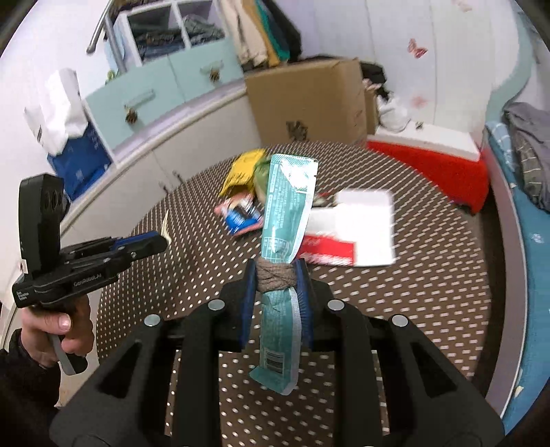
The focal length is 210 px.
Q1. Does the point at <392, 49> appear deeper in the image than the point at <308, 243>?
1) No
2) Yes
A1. 2)

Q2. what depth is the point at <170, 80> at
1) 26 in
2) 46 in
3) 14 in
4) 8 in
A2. 1)

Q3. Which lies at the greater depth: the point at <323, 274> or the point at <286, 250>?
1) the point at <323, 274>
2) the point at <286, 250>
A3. 1)

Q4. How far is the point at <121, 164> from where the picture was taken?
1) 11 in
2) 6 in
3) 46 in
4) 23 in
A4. 4)

